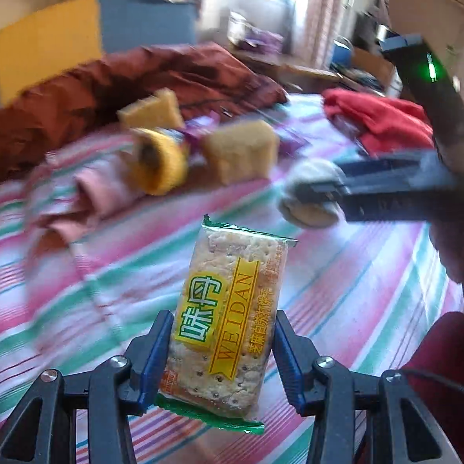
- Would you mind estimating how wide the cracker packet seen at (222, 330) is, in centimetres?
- Best guess: 4.6 cm.
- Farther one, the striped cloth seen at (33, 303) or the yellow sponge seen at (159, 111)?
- Probably the yellow sponge.
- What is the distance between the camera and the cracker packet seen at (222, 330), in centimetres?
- That's 10.3 cm.
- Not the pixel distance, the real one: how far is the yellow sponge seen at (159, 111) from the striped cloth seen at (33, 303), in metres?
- Approximately 0.276 m.
